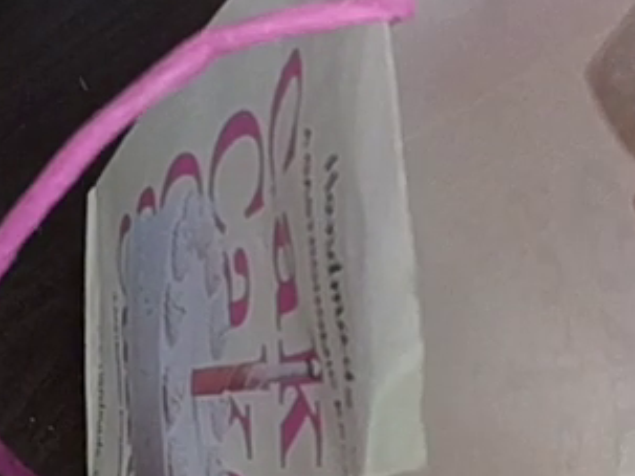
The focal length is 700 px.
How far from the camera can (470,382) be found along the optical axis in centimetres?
21.4

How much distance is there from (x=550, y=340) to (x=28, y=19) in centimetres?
35.6

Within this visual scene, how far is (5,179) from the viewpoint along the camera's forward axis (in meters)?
0.363

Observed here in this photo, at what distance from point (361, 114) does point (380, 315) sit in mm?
28

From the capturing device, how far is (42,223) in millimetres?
362

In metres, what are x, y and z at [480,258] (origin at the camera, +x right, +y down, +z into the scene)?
(0.050, 0.006, 0.213)

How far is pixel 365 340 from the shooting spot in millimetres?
90

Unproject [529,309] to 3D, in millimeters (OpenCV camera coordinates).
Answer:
(66, 22, 212)

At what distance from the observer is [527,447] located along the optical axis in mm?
207

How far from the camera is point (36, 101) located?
0.384 meters

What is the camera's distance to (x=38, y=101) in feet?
1.262

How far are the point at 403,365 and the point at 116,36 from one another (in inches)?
15.03

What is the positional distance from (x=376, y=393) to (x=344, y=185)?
0.029 meters

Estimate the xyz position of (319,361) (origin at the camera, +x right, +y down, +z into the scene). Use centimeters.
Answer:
(0.0, 1.8, 10.2)

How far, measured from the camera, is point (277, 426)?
0.116m

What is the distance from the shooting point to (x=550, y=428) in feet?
0.677
